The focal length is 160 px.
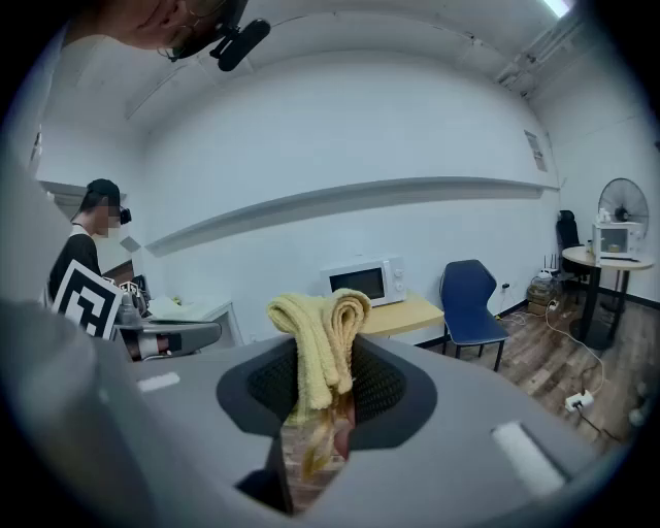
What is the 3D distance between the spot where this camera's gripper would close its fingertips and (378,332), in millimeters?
618

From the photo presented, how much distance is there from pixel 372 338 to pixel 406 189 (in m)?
1.377

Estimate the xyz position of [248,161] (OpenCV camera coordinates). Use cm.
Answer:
(-65.0, -79.9, 103.7)

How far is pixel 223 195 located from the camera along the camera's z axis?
3.512 feet

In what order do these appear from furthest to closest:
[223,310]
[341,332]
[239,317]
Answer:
[239,317] → [223,310] → [341,332]

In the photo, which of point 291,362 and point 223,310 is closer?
point 291,362

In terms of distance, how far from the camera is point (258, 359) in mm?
67

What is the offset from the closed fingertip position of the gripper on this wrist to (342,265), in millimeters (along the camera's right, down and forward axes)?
(80, -29, 723)

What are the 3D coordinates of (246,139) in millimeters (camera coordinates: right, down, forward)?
(-689, -1018, 1016)

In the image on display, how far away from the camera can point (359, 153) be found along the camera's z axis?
100.1 centimetres

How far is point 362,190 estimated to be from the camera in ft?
3.816

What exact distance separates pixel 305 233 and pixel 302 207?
0.210 metres

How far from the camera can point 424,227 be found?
1.174 m

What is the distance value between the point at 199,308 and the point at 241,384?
1.553 metres

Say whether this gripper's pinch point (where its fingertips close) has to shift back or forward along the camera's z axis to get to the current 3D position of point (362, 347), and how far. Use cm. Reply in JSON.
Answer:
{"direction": "back", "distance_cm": 1.9}

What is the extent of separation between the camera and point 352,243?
121.5 centimetres

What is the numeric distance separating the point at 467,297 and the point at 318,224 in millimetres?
1375

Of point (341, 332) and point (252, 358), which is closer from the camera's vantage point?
point (252, 358)

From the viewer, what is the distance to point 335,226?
1.206 m

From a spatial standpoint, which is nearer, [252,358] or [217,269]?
[252,358]

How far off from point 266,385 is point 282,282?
1259 mm

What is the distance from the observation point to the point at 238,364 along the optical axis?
0.198 feet

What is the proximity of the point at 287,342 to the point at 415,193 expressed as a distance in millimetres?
1431

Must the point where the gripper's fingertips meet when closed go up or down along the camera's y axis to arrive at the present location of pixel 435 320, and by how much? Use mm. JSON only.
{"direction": "down", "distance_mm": 222}

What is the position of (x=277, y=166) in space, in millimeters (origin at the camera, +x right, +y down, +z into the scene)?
(-386, -713, 1035)

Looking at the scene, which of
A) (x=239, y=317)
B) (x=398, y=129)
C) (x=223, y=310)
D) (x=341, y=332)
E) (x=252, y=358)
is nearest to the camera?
(x=252, y=358)

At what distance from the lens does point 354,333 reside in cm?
9.9
